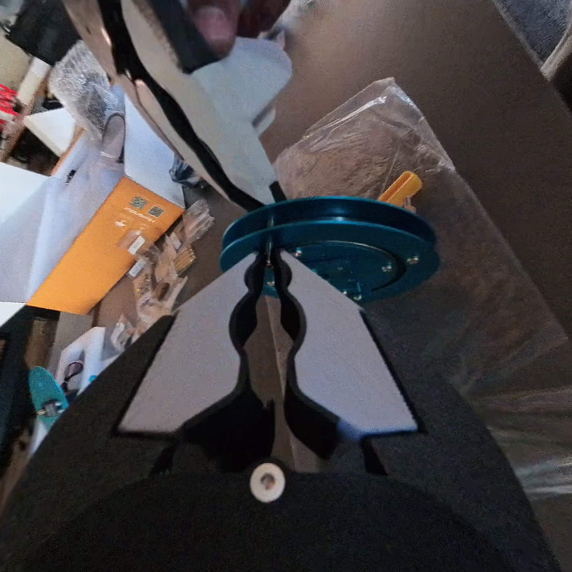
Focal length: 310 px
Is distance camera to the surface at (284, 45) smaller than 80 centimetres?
yep

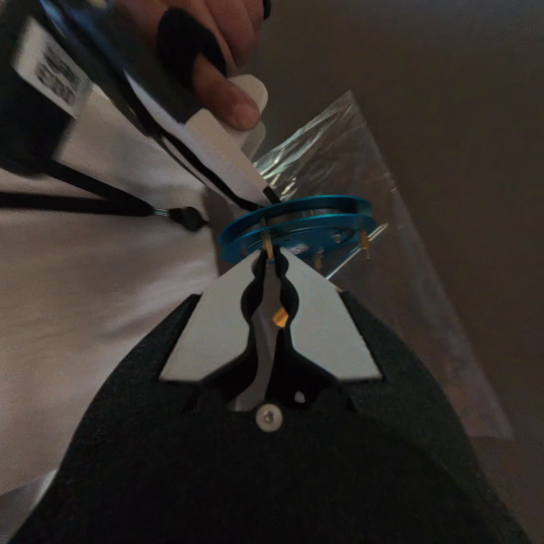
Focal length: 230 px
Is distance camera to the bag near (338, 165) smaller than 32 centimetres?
yep

